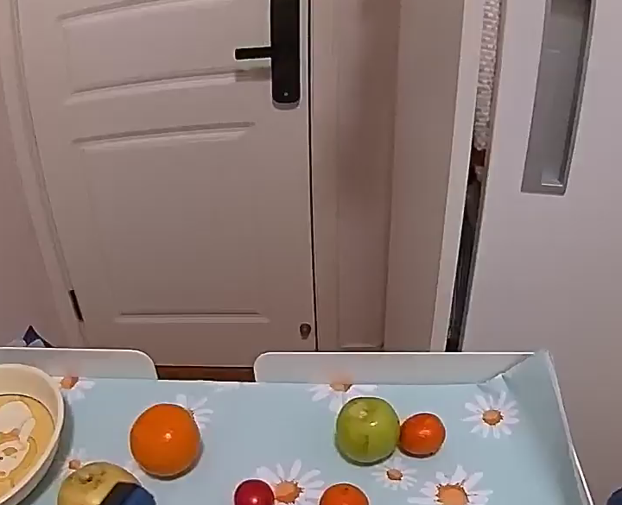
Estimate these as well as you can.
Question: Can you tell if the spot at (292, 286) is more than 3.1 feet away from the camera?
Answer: yes

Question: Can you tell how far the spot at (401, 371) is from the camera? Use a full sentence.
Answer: Along the camera's viewing axis, the spot at (401, 371) is 1.6 feet out.

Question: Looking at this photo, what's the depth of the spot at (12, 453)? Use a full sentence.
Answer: The scene depth at the spot at (12, 453) is 1.4 feet.

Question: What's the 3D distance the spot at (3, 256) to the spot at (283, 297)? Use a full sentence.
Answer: The direct distance between the spot at (3, 256) and the spot at (283, 297) works out to 2.6 feet.

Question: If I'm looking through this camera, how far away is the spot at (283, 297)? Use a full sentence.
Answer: The spot at (283, 297) lies at roughly 4.9 feet from the camera.

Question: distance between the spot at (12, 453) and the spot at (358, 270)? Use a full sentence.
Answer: The Euclidean distance from the spot at (12, 453) to the spot at (358, 270) measures 3.6 feet.

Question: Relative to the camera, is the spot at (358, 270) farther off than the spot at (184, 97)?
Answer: yes

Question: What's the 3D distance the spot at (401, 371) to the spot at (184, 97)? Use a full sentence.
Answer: The distance separating the spot at (401, 371) and the spot at (184, 97) is roughly 3.2 feet.

